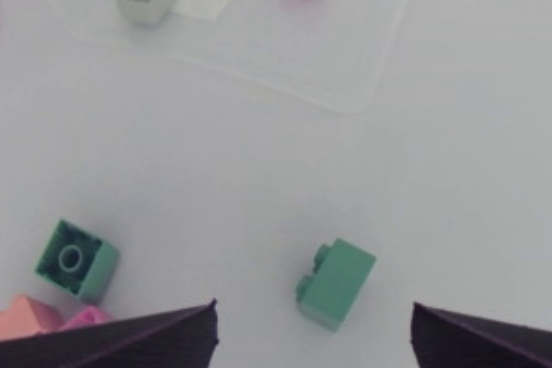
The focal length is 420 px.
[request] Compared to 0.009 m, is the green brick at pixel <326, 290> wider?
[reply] yep
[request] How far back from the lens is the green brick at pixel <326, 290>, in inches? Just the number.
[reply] 6.6
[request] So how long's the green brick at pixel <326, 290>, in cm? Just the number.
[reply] 3.4
